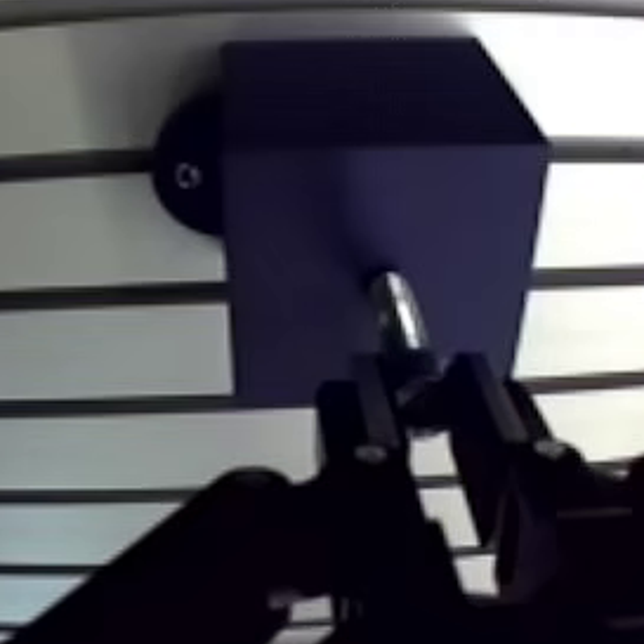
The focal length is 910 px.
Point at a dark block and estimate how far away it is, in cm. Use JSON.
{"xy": [373, 156], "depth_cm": 19.5}
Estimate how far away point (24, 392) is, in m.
0.326
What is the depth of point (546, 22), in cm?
24.7
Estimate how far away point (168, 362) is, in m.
0.319
